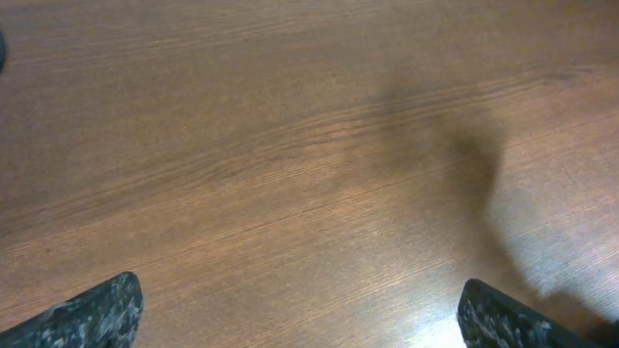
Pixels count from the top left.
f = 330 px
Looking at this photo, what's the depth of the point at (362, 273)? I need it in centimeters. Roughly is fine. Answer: ~35 cm.
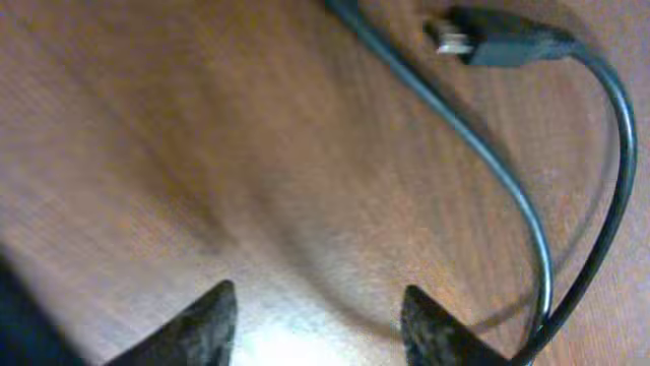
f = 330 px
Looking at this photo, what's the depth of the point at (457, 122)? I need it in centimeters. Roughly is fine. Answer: ~12 cm.
